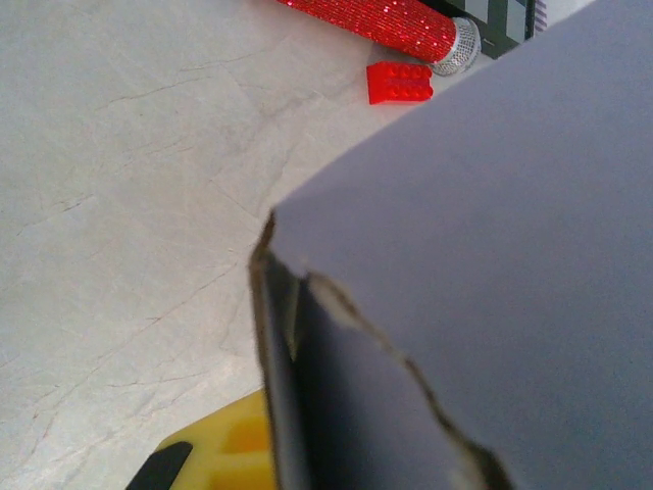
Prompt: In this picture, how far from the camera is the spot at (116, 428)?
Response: 233 millimetres

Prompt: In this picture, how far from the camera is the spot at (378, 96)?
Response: 340 millimetres

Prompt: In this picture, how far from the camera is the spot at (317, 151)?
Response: 313 millimetres

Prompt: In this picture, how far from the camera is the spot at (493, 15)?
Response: 389 millimetres

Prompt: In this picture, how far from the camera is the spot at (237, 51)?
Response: 263 millimetres

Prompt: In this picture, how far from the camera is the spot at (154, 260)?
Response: 240 millimetres

